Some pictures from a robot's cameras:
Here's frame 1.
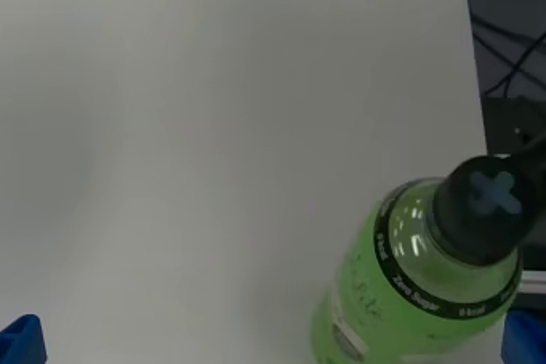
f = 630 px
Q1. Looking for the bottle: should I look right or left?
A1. Right

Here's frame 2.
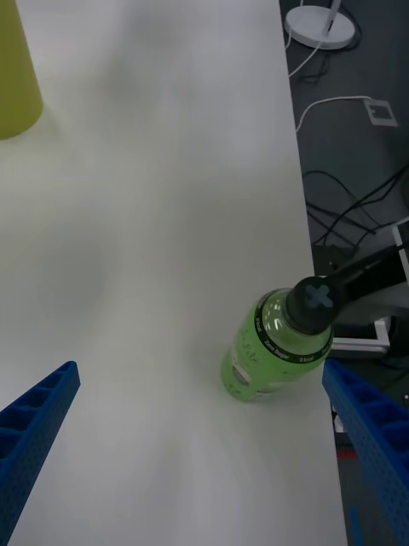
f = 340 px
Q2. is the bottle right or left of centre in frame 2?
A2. Right

